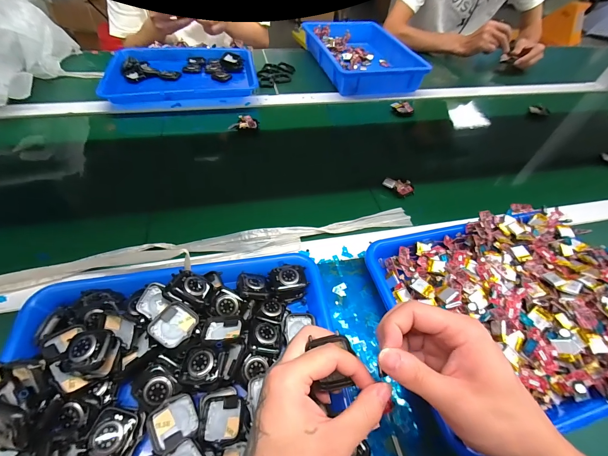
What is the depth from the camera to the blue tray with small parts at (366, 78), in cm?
82.7
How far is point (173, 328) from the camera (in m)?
0.292
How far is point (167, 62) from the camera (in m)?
0.677
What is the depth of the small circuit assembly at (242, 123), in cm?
60.0
